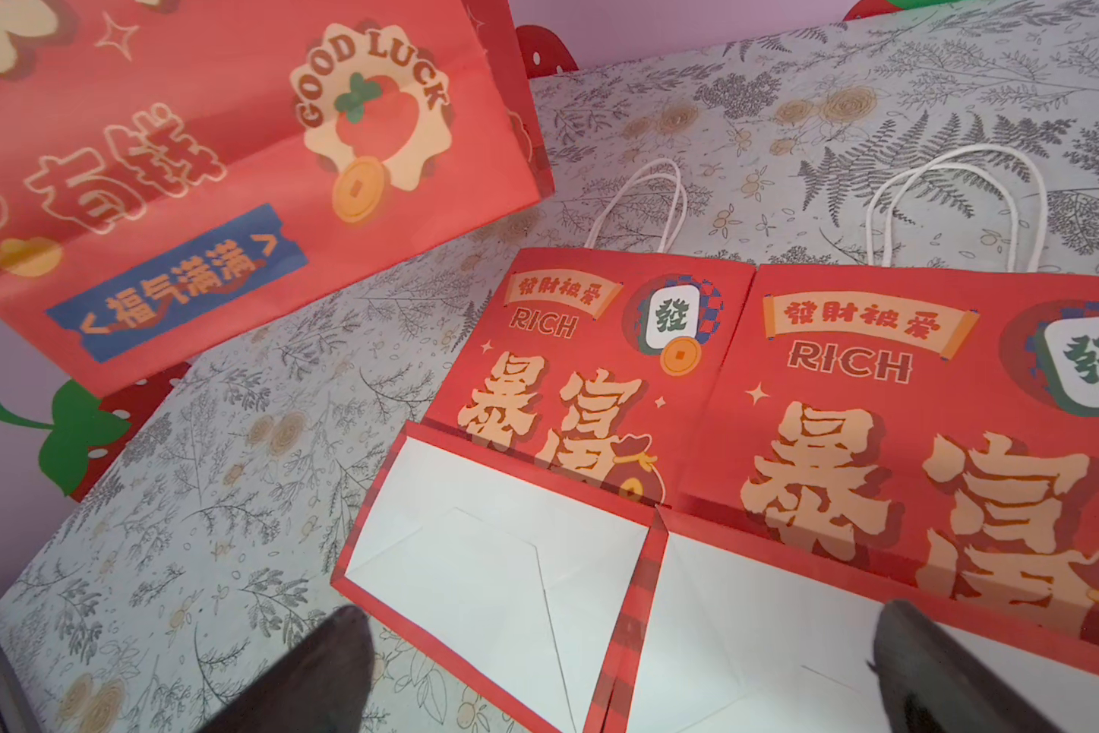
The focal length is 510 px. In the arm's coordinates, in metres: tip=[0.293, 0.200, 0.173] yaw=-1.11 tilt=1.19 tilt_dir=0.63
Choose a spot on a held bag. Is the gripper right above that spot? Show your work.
Held bag: at (175, 97)
Where the gripper would land: (767, 727)
Gap right in the picture ≈ -0.134 m
Gap up in the picture ≈ 0.149 m
Picture right, in the arm's axes = (cos(yaw), sin(yaw)) = (cos(-1.11), sin(-1.11)) = (0.445, -0.896)
Picture up, in the arm's axes = (-sin(yaw), cos(yaw)) = (0.896, 0.445)
Move = gap right · picture right + gap up · picture up = -0.134 · (0.445, -0.896) + 0.149 · (0.896, 0.445) = (0.074, 0.186) m
Target = tip + move = (0.293, 0.200) + (0.074, 0.186) = (0.367, 0.386) m
Distance to move = √(0.074² + 0.186²) = 0.200 m
Lined up (within 0.02 m)? 0.200 ≥ 0.02, so no
